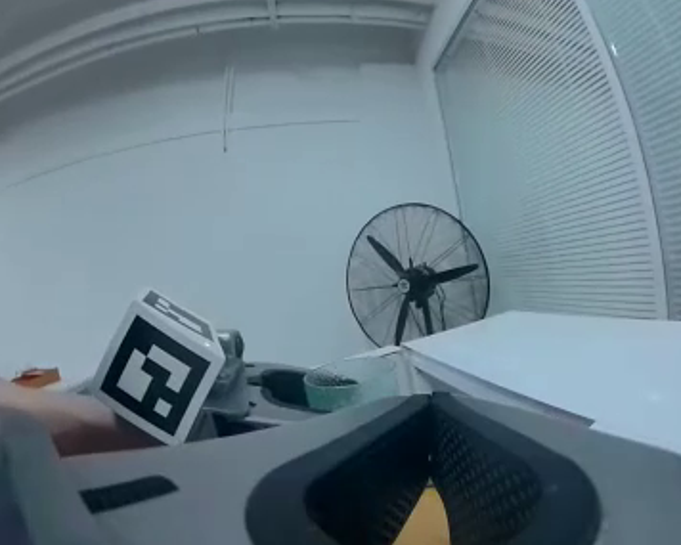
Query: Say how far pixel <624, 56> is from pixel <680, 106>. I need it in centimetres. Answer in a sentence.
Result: The actual distance between pixel <624, 56> and pixel <680, 106> is close to 21.7 cm.
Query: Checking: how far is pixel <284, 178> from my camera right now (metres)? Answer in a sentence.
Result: Pixel <284, 178> sits 1.717 m from the camera.
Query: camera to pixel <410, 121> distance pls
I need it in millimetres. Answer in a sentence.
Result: Along the camera's viewing axis, pixel <410, 121> is 1697 mm out.
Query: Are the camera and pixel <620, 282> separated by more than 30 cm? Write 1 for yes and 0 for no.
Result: 1
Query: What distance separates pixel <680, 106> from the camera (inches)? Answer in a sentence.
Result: Pixel <680, 106> has a depth from the camera of 11.2 in.
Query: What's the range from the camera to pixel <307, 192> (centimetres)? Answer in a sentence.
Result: Along the camera's viewing axis, pixel <307, 192> is 170.8 cm out.
